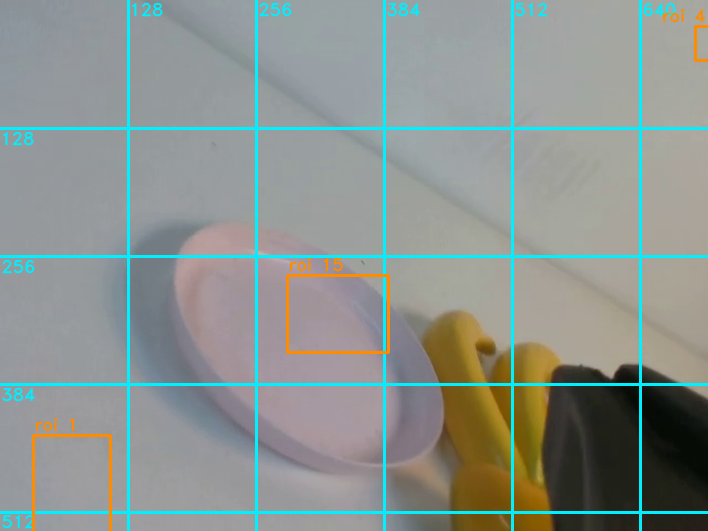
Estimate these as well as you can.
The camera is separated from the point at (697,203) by 82.1 cm.
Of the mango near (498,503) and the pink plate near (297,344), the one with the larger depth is the pink plate.
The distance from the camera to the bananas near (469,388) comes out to 41.7 cm.
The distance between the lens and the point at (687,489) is 7.3 cm.
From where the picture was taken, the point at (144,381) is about 30.8 cm away.
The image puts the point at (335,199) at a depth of 59.8 cm.
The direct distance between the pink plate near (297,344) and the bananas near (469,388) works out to 11.1 cm.
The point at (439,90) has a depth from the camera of 73.2 cm.
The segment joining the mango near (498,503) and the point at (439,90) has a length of 50.7 cm.
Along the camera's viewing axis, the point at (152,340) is 33.0 cm out.
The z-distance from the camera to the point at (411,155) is 77.6 cm.
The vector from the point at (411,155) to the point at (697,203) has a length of 35.9 cm.
